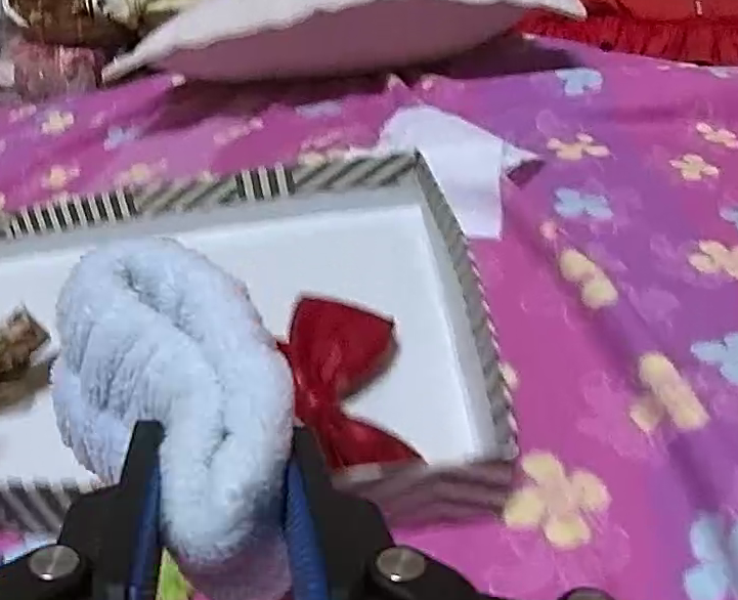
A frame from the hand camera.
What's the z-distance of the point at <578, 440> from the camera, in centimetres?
23.2

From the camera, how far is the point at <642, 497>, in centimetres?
20.7

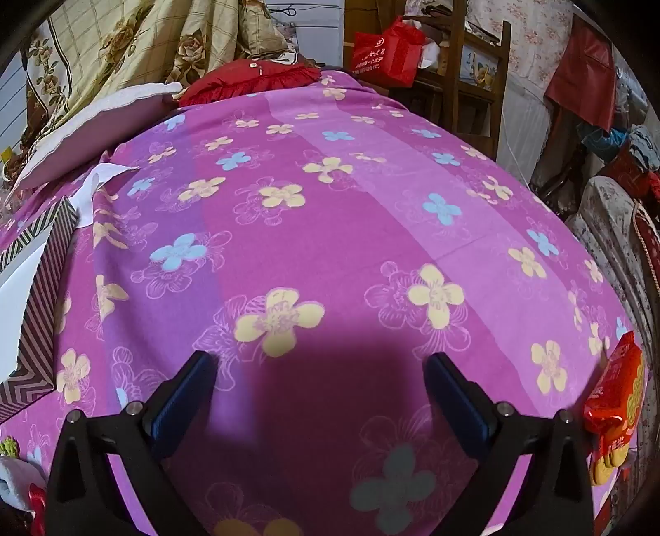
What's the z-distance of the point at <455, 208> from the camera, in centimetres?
19.0

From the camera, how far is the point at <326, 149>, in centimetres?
24.8

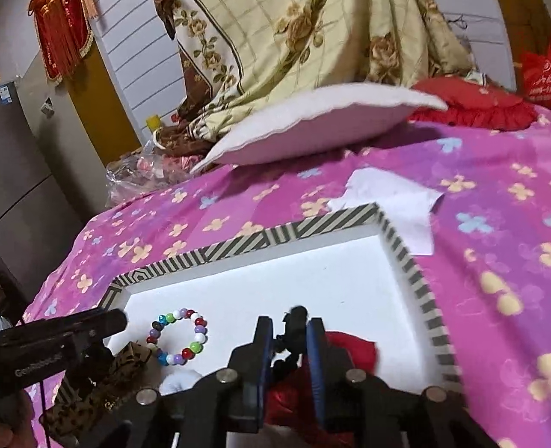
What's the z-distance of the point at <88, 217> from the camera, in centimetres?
143.7

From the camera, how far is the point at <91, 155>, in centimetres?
124.1

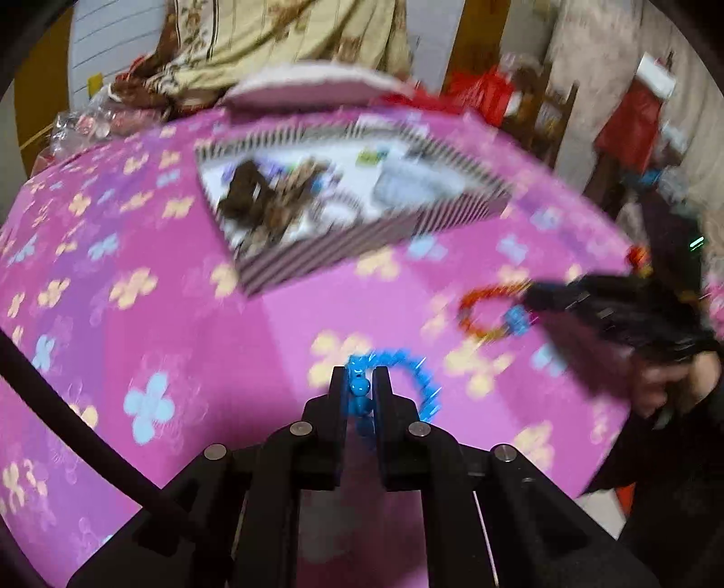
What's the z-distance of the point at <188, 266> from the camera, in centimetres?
18.4

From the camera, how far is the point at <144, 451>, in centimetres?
9.9

